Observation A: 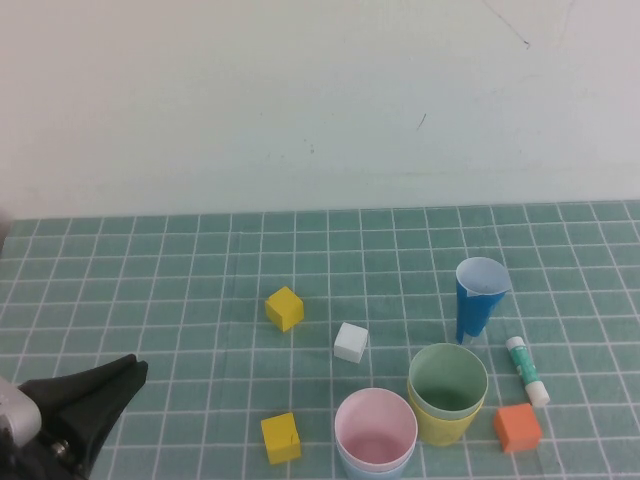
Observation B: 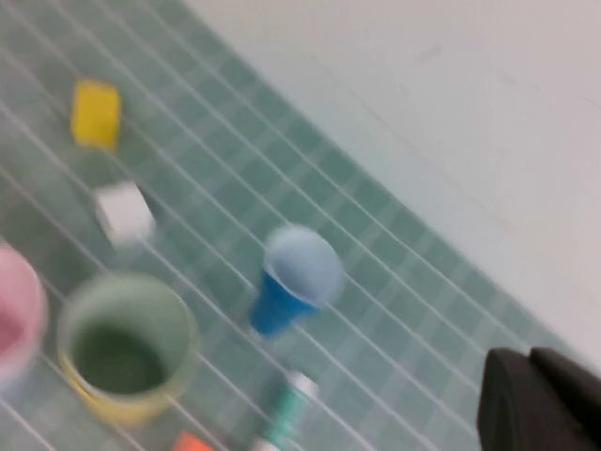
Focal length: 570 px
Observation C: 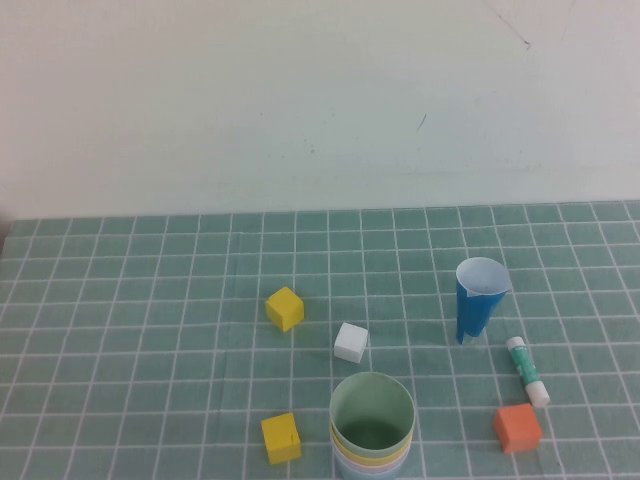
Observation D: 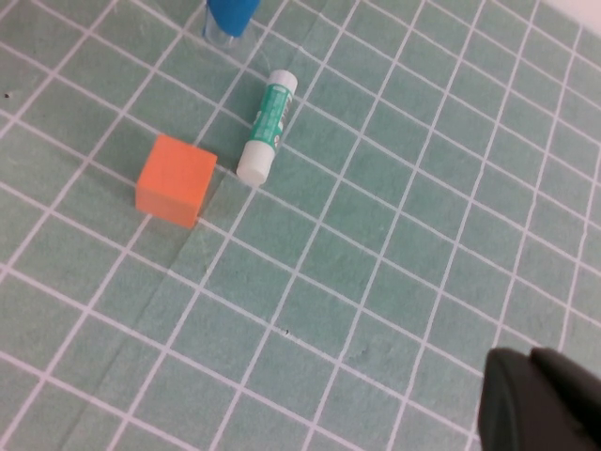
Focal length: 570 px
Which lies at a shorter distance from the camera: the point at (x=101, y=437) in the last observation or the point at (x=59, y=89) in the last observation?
The point at (x=101, y=437) in the last observation.
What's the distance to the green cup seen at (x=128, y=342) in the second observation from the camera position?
Roughly 17.3 inches.
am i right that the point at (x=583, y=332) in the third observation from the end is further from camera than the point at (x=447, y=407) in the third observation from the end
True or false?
True.
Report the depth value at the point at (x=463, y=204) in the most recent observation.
Roughly 16.9 inches.
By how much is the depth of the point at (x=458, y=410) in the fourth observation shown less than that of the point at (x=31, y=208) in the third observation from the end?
4.2 inches.
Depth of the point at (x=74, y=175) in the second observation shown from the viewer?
Roughly 19.9 inches.
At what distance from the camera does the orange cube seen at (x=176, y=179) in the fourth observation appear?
Roughly 12.7 inches.
